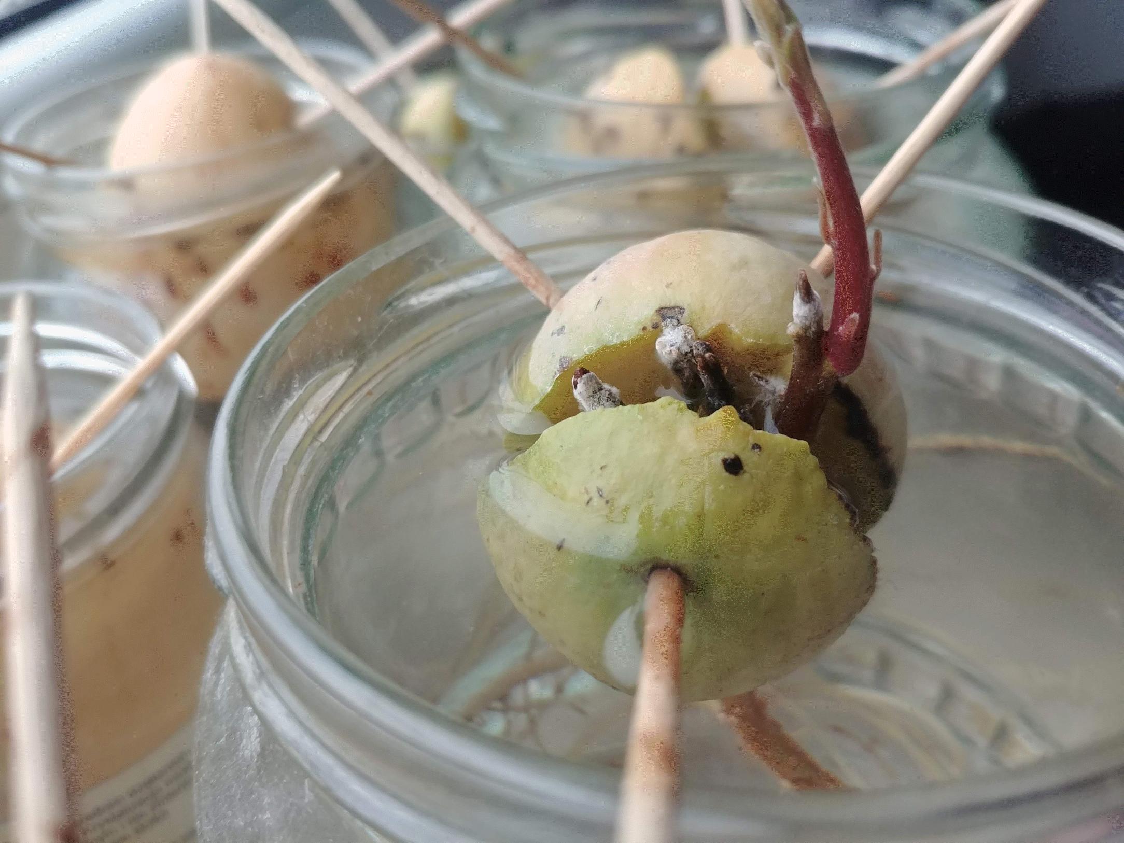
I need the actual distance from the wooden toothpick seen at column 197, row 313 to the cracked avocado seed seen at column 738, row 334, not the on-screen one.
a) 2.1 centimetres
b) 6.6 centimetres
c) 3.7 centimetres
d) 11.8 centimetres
b) 6.6 centimetres
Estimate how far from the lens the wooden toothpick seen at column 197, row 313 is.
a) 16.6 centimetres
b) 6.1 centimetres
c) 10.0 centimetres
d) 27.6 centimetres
a) 16.6 centimetres
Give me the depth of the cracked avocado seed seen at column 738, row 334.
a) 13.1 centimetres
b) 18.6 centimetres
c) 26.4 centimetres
a) 13.1 centimetres
